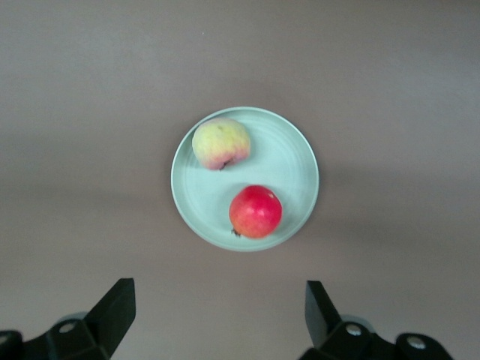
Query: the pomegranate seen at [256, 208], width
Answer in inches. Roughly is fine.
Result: 3
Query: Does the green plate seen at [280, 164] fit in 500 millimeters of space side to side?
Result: yes
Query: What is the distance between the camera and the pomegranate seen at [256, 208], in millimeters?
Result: 401
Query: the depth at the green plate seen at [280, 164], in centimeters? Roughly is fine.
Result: 46
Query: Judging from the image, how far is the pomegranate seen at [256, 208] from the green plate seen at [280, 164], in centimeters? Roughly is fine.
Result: 9
